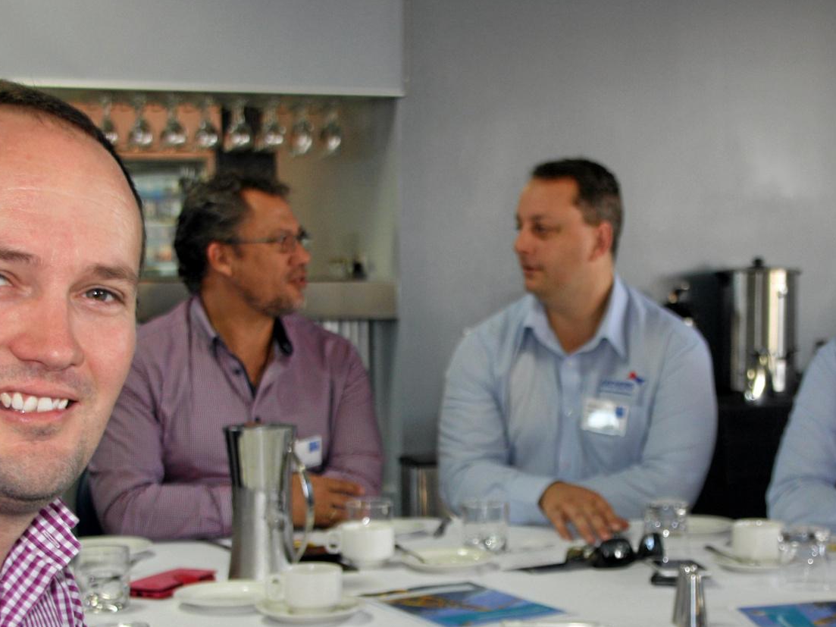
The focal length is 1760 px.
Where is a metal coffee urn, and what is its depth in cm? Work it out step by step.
Pixel: (746, 327)
Opposite edges: (720, 271), (779, 396)
Size in pixels = √((779 - 720)² + (396 - 271)²) = 138 px
Actual size ≈ 37.2 cm
Depth = focal length × actual size / size in pixels = 1760 × 37.2 / 138 = 474.4 cm
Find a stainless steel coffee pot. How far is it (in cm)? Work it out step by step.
Pixel: (265, 500)
Opposite edges: (264, 425), (267, 578)
Size in pixels = √((267 - 264)² + (578 - 425)²) = 153 px
Actual size ≈ 21.0 cm
Depth = focal length × actual size / size in pixels = 1760 × 21.0 / 153 = 241.6 cm
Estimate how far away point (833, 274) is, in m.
5.114
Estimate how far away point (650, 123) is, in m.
4.824
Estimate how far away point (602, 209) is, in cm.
357.2
